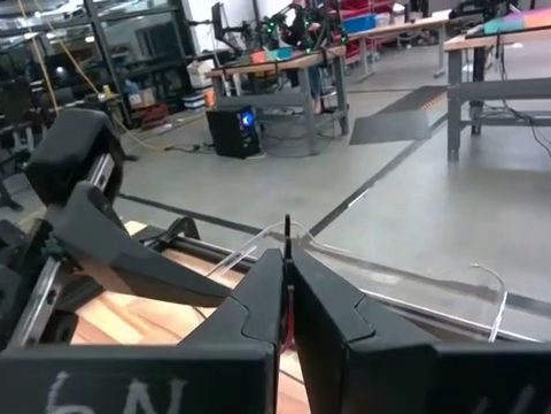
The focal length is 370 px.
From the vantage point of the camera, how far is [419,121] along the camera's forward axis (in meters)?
3.62

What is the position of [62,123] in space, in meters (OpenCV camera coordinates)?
(-0.100, -0.039, 0.169)

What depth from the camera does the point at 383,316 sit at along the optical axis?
67mm

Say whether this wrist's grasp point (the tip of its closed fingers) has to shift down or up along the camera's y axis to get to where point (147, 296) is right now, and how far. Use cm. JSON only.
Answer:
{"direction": "down", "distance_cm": 2.4}

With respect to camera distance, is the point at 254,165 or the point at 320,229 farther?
the point at 254,165

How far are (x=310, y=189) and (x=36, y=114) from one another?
8.901 feet

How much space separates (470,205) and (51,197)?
237.8cm

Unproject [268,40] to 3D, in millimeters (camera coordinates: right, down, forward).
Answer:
(-74, -1573, 3511)

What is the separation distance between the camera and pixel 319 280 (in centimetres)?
8.3

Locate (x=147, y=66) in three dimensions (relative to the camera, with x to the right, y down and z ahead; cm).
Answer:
(-170.0, -186.7, 483.2)

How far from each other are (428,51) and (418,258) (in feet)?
17.64

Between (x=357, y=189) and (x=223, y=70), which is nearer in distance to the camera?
(x=357, y=189)

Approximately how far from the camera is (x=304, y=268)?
9.0 cm

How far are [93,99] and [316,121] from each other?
252.7 centimetres

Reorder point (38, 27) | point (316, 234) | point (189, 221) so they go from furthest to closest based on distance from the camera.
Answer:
point (38, 27)
point (316, 234)
point (189, 221)

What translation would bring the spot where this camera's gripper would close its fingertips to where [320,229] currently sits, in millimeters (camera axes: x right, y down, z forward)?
(264, 116, 2158)

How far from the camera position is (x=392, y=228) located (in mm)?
2153

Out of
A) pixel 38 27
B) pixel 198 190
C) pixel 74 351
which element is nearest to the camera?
pixel 74 351

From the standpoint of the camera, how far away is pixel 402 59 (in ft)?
19.94

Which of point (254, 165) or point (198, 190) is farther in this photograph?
point (254, 165)

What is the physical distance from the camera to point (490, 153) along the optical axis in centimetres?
273.5

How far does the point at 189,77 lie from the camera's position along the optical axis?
5504 millimetres

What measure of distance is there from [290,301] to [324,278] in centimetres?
1.6

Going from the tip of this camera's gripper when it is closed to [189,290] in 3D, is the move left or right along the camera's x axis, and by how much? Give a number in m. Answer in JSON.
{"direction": "left", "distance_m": 0.039}

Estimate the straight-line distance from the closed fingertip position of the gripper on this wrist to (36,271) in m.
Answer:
0.12

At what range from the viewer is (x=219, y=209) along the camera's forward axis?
2739 mm

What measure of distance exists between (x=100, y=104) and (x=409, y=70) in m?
4.16
